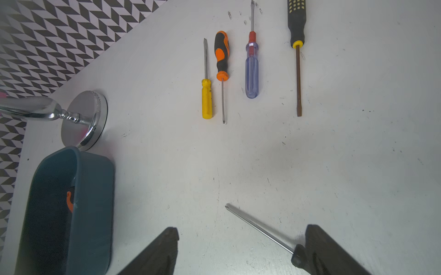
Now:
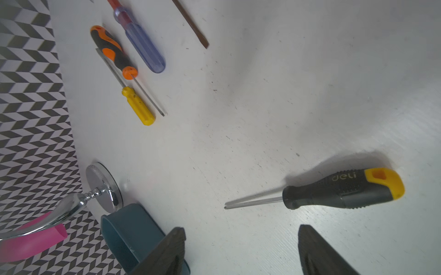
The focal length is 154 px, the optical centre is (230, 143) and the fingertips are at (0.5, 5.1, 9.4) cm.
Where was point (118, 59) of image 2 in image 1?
[222, 62]
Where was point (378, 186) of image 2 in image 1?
out of view
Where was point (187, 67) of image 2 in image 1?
[273, 112]
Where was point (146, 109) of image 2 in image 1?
[211, 106]
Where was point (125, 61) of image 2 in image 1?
[225, 67]
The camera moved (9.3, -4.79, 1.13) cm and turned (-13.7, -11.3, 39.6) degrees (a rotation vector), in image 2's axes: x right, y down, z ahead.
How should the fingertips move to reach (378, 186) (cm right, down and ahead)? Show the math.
Same point in image 1: out of view, so can't triangulate
Depth ≈ 10.7 cm
Right of the camera ≈ 10.3 cm
Down from the camera ≈ 2.8 cm
From the fingertips = (right, down, depth) - fingertips = (10.3, 2.8, 10.7) - (0.5, 5.1, 9.4) = (9.8, -2.3, 1.3) cm
Between the fingers? no
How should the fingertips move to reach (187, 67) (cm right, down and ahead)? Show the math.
Same point in image 1: (273, 112)
Lens distortion: small
Without the rotation = (273, 112) rotated by (13.7, 11.3, -39.6) degrees = (263, 34)
Disparity in x = 263 - 187 = 76 px
Pixels from centre = 263 - 230 = 33 px
Depth = (focal length · move right - pixels from centre · move ahead) / disparity = (154 · 9.3 - 33 · 1.13) / 76 = (1432.2 - 37.29) / 76 = 1394.91 / 76 = 18.4 cm
Right of the camera ≈ -5.2 cm
Down from the camera ≈ -8.5 cm
From the fingertips = (right, down, depth) - fingertips = (-5.2, -8.5, 18.4) - (0.5, 5.1, 9.4) = (-5.7, -13.6, 9.0) cm
Between the fingers? no
